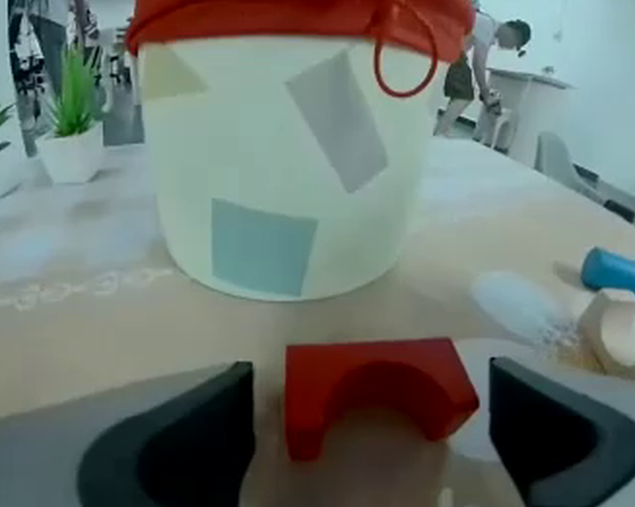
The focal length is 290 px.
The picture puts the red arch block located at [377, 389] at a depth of 10.6 cm.
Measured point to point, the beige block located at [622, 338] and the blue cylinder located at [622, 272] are 6.1 cm apart.
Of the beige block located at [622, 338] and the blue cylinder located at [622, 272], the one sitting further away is the blue cylinder.
